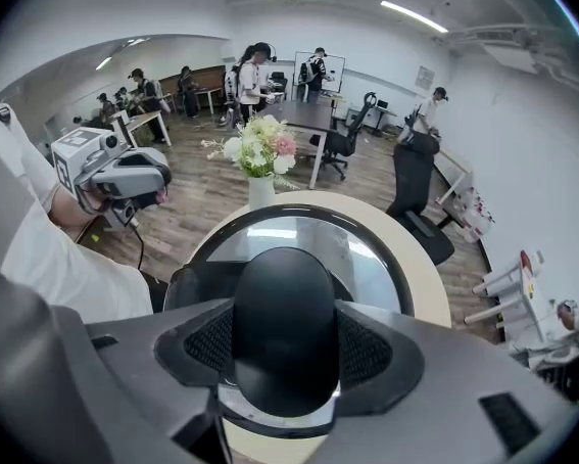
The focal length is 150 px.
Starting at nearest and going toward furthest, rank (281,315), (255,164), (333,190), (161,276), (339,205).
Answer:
(281,315)
(255,164)
(339,205)
(161,276)
(333,190)

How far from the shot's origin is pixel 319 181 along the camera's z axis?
2.030 metres

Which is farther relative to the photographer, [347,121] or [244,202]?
[347,121]

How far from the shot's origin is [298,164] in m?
2.269

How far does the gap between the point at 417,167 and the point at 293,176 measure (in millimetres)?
1485

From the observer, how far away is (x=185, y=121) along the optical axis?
3.579m

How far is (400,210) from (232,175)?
6.584ft

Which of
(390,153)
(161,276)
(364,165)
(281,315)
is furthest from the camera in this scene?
(390,153)

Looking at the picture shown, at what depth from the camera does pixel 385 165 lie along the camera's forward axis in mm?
2583

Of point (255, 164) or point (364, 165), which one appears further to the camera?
point (364, 165)

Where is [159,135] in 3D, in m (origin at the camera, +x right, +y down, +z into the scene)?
(-3.111, -2.293, 2.611)

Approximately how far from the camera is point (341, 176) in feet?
6.788

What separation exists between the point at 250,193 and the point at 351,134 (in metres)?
1.835

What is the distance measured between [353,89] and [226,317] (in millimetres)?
5240

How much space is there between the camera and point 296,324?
0.075 metres

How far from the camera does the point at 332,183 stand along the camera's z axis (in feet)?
6.652

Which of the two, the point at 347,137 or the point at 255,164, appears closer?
the point at 255,164

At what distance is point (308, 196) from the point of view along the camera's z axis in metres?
0.715

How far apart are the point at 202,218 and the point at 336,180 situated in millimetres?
1805

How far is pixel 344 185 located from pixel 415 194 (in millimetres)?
1061

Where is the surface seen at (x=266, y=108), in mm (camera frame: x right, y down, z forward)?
(-300, -1595, 1646)

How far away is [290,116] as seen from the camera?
1.477 meters

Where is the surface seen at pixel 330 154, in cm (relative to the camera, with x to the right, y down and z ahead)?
(60.3, -112.5, 206.0)
